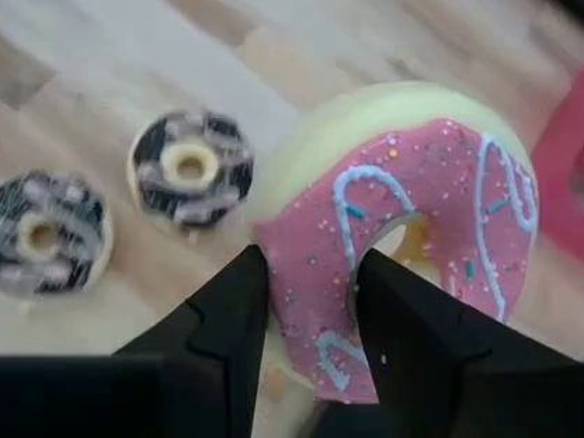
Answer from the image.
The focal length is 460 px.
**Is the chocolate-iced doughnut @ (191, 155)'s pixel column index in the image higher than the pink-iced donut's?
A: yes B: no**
B

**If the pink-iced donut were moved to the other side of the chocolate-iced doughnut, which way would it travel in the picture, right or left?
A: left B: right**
A

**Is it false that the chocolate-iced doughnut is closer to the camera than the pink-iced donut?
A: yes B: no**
A

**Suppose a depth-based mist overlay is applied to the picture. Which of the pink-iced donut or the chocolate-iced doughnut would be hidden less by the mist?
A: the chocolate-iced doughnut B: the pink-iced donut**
B

